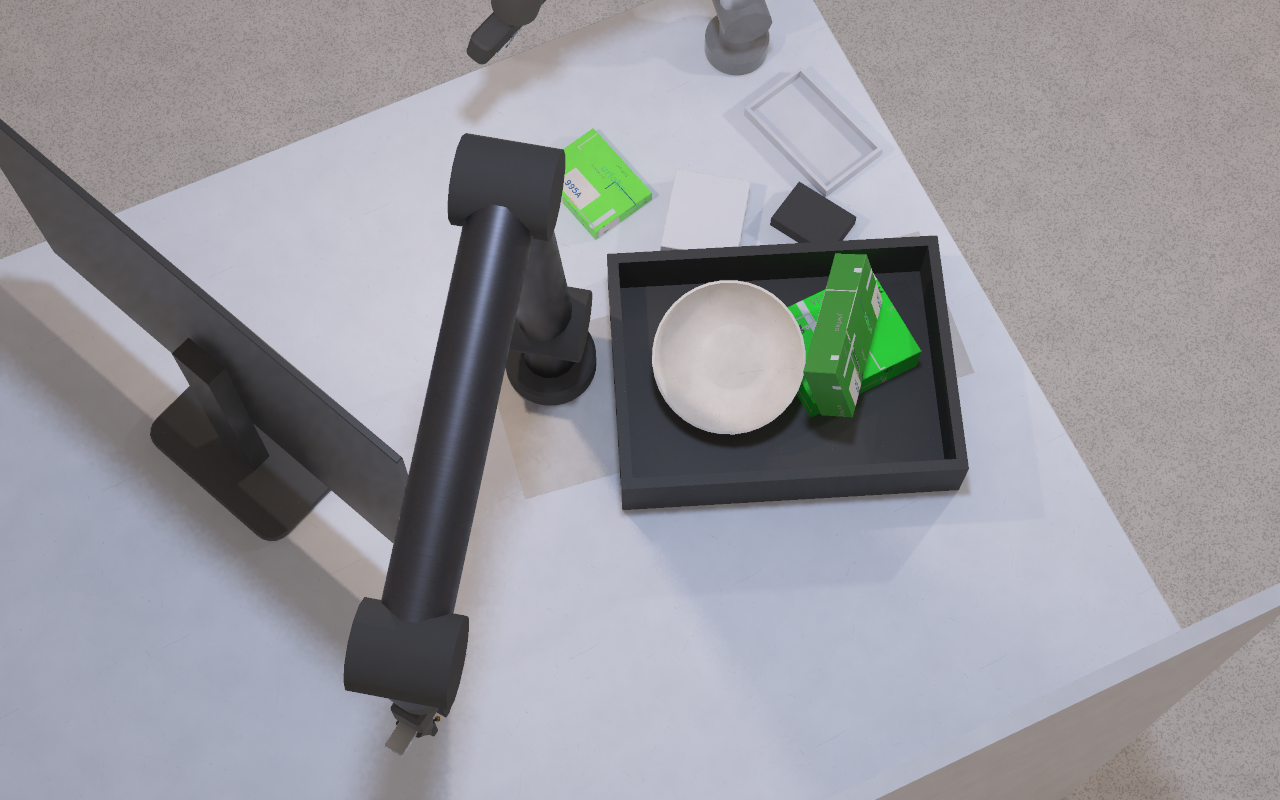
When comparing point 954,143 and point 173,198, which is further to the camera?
point 954,143

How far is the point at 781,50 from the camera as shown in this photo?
2507mm

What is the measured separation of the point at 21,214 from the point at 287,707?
148.5 centimetres

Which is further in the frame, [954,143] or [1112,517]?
[954,143]

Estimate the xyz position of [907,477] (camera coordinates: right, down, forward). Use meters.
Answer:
(0.310, 0.090, 2.229)

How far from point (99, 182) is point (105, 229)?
1.508 meters

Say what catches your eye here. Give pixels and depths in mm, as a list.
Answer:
- box (705, 211): 2384 mm
- bowl (728, 357): 2306 mm

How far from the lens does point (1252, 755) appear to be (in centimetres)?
298.9

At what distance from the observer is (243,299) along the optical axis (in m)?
2.373

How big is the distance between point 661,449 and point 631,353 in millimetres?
130

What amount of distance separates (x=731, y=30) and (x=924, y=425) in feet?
1.794

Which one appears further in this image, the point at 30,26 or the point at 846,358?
the point at 30,26

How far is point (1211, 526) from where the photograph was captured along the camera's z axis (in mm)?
3127

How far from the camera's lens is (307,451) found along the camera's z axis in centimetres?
207.8

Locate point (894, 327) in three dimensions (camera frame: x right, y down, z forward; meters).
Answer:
(0.305, -0.087, 2.307)

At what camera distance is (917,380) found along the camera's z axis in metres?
2.332

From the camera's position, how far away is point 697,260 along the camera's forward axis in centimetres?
231.7

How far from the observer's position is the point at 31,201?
6.916ft
